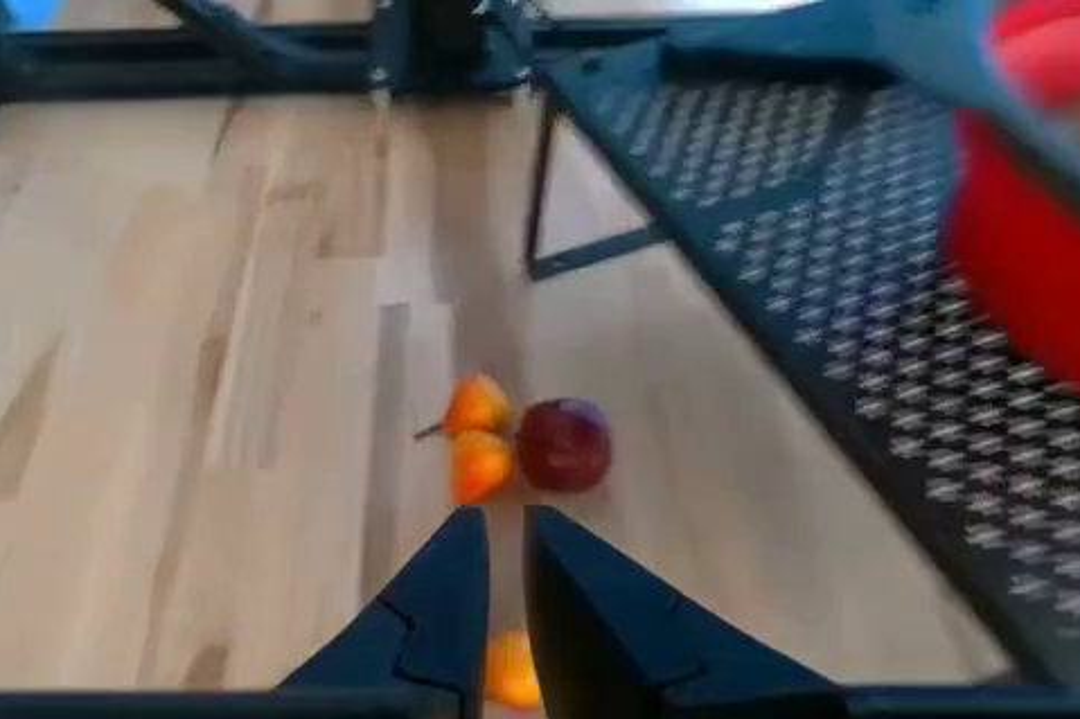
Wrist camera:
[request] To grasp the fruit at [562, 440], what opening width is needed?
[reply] My estimate is 4.4 cm.
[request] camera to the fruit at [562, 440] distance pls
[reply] Estimated at 34.3 cm.
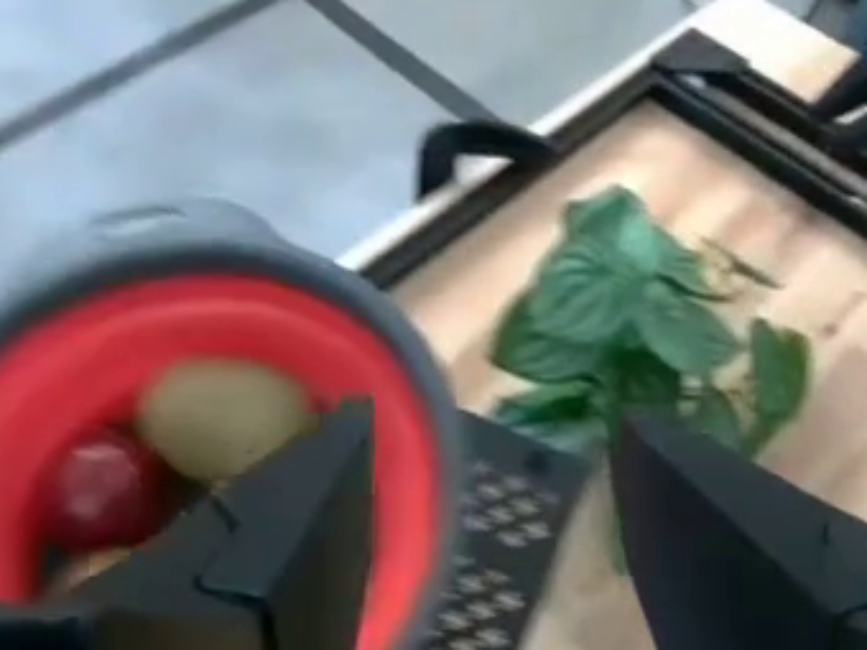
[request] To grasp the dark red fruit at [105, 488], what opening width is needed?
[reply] My estimate is 4.3 cm.
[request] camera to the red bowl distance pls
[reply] Estimated at 32.2 cm.
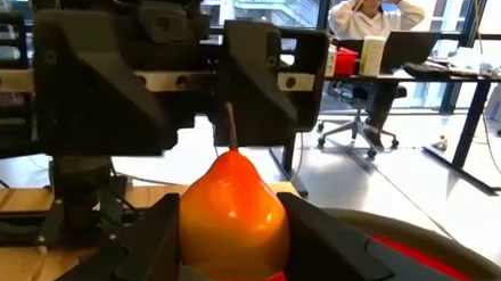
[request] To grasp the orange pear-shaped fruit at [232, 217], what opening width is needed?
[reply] My estimate is 2.9 cm.
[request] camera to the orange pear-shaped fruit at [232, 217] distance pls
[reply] Estimated at 8.7 cm.
